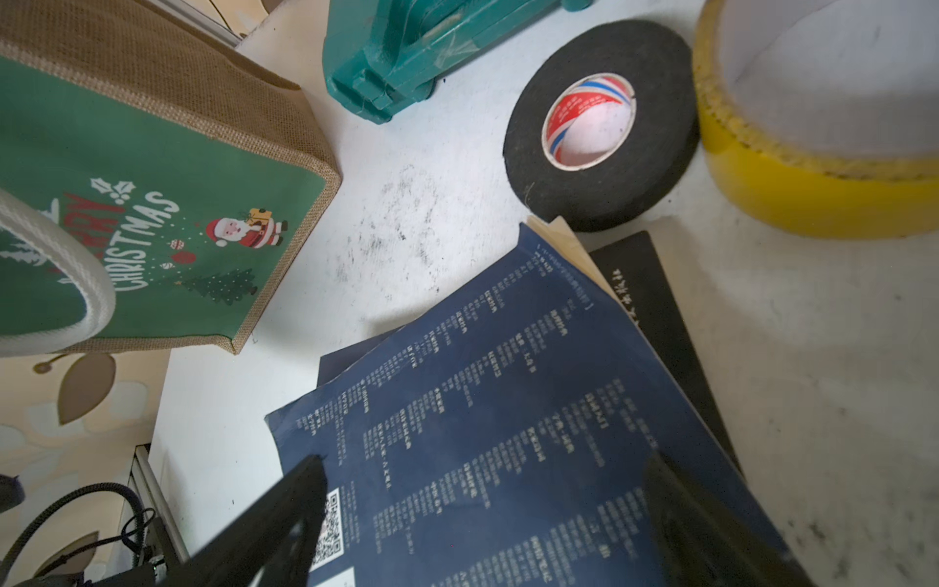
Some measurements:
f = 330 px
1. Counting sideways only, which of the yellow tape roll at pixel 813,192 or the black tape roll at pixel 604,194 sits farther from the left side of the frame?
the yellow tape roll
2. Does the black tape roll at pixel 604,194 fail to be nearer the lens than the yellow tape roll at pixel 813,192?
yes
3. Which way, left or right, should a helper shove the black tape roll at pixel 604,194, as seen by the camera, so the gap between it and the gripper grows?
right
4. In a depth visualization where nearer surfaces are drawn brighter, which would appear brighter, the black tape roll at pixel 604,194 or the yellow tape roll at pixel 813,192?
the yellow tape roll
